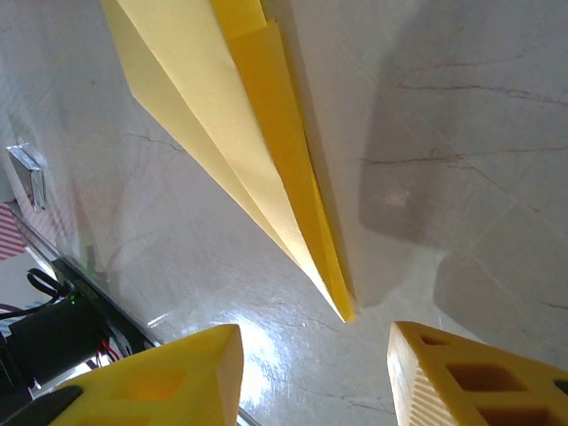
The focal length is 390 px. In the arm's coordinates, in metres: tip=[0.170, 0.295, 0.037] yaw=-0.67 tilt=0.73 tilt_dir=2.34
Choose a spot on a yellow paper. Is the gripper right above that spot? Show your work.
Yellow paper: at (200, 51)
Where the gripper would land: (377, 292)
Gap right in the picture ≈ -0.044 m
Gap up in the picture ≈ 0.066 m
Picture right, in the arm's axes = (cos(yaw), sin(yaw)) = (cos(-0.67), sin(-0.67)) = (0.784, -0.621)
Picture up, in the arm's axes = (-sin(yaw), cos(yaw)) = (0.621, 0.784)
Move = gap right × picture right + gap up × picture up = -0.044 × (0.784, -0.621) + 0.066 × (0.621, 0.784) = (0.006, 0.079) m
Target = tip + move = (0.170, 0.295) + (0.006, 0.079) = (0.176, 0.374) m
Length of the move = √(0.006² + 0.079²) = 0.079 m
Lined up (within 0.02 m)? 0.079 ≥ 0.02, so no
